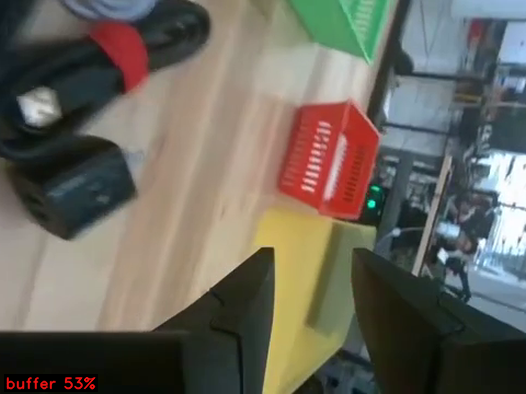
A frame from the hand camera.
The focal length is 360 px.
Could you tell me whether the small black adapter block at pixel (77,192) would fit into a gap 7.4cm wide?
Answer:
yes
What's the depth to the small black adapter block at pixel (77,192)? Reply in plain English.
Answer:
The depth of the small black adapter block at pixel (77,192) is 14.5cm.
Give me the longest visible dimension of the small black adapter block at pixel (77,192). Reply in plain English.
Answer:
Measured along its longest side, the small black adapter block at pixel (77,192) is about 4.6cm.
